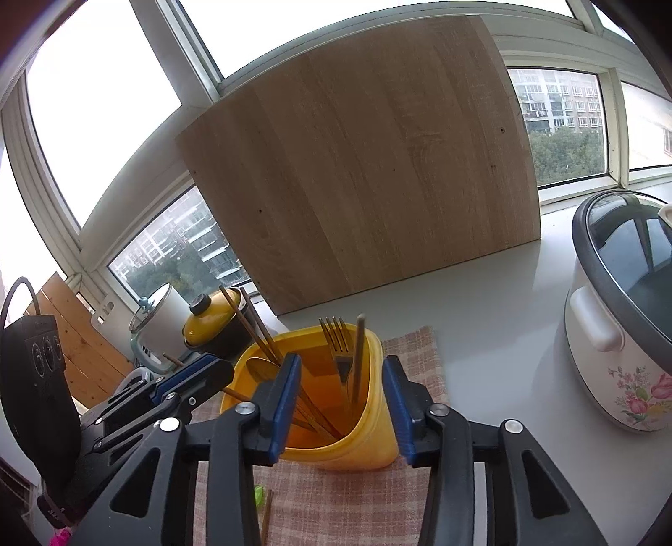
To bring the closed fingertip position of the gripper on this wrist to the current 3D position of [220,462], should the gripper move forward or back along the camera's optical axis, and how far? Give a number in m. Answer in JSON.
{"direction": "back", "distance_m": 0.077}

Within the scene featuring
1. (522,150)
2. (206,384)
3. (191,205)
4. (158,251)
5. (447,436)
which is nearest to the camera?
(447,436)

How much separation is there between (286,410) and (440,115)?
393mm

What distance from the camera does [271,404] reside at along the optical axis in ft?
0.262

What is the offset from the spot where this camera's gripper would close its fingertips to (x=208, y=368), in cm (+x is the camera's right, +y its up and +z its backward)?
(-8.6, -1.3, -2.0)

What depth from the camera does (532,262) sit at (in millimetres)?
341

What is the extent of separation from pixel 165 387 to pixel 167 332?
0.473 m

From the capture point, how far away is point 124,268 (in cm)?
64.1

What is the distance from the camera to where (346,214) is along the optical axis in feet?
1.290

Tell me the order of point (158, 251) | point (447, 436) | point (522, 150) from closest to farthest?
point (447, 436)
point (522, 150)
point (158, 251)

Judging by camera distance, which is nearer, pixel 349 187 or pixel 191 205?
pixel 349 187

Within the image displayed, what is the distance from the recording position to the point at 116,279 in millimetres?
656

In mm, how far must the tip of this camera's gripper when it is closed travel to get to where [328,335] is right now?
103

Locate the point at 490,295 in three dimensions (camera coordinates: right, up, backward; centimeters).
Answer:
(22.9, -0.4, -34.2)

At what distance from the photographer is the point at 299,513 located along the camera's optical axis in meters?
0.218

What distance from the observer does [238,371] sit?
0.236 meters

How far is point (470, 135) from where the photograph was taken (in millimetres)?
294

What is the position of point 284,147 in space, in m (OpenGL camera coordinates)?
(-0.081, 0.217, -0.338)

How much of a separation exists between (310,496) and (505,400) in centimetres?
25.0

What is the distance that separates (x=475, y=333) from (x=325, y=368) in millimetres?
204

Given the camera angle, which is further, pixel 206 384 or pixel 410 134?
pixel 410 134

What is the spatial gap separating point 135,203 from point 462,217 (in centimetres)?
67.6

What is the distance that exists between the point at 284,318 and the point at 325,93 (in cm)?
41.5

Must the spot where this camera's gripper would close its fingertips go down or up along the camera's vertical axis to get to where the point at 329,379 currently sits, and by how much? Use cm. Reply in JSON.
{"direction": "down", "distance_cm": 6.0}

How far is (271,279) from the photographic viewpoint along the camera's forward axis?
47.8 cm

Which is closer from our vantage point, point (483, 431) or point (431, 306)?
point (483, 431)

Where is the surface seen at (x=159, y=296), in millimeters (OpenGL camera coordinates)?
(-445, -10, -533)
